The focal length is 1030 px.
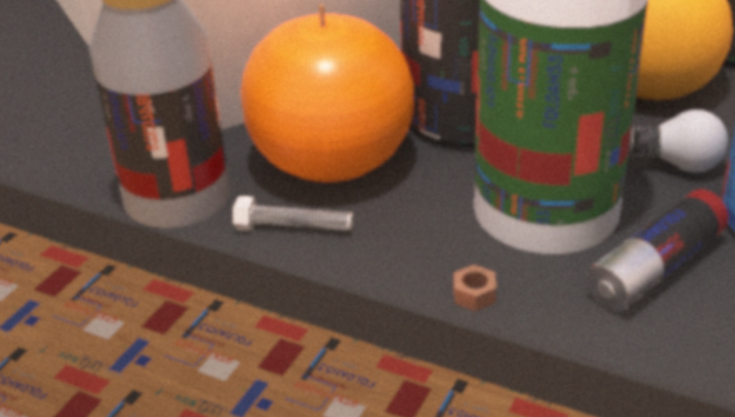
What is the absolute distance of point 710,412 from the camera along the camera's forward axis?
36.6 centimetres

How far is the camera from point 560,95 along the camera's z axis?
384 millimetres

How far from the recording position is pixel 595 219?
1.392 ft

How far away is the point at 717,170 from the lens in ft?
1.550

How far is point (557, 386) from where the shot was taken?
0.395 metres
